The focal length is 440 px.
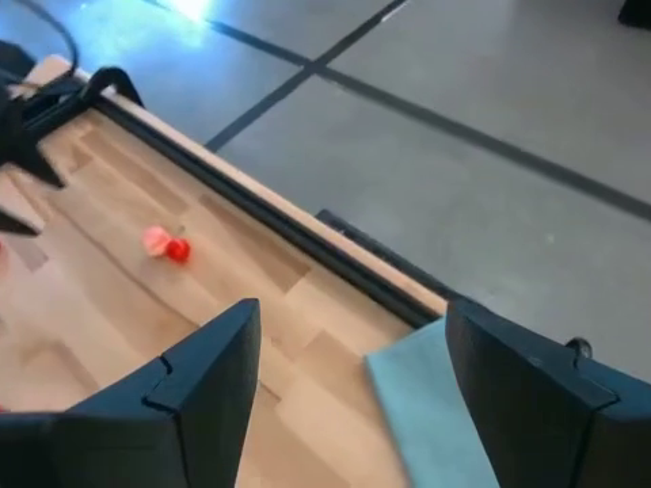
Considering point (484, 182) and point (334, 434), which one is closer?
point (334, 434)

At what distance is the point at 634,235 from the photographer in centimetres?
140.1

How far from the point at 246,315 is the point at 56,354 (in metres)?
0.433

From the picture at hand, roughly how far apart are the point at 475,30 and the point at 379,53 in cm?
48.5

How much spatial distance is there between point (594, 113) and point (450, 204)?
74.6 cm

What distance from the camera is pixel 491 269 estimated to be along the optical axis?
1393 mm

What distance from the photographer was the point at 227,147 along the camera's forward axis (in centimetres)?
182.1

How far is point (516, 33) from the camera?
2066 mm

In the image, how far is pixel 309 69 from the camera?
2.072m

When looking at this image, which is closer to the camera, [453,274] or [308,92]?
[453,274]

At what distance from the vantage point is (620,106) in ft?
5.688

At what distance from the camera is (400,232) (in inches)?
59.27

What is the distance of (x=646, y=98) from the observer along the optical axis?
174.0cm

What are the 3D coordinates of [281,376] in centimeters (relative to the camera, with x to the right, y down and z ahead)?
(-4.0, 12.0, 40.2)

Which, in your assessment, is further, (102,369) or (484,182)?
(484,182)

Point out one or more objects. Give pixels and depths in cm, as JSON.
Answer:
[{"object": "folded teal cloth", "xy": [436, 405], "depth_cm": 36.3}]

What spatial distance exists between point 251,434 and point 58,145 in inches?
19.35

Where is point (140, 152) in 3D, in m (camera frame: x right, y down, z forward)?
(-0.248, -0.123, 0.588)
